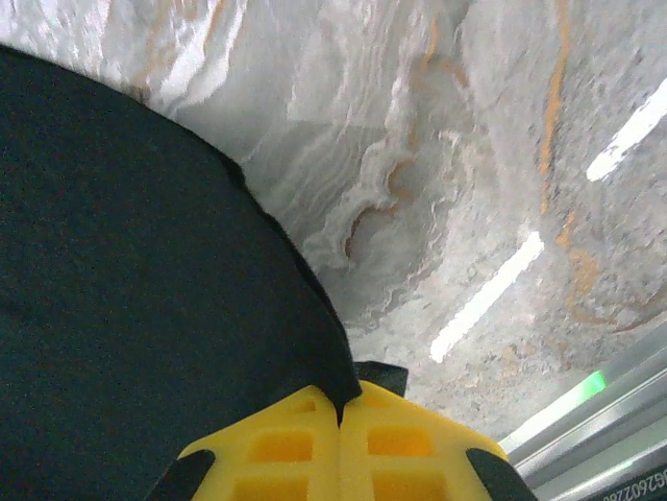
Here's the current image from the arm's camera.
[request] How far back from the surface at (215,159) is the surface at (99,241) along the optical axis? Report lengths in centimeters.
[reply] 3.2
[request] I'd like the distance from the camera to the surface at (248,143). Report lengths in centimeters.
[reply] 15.0
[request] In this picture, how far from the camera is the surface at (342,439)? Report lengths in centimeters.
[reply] 6.6
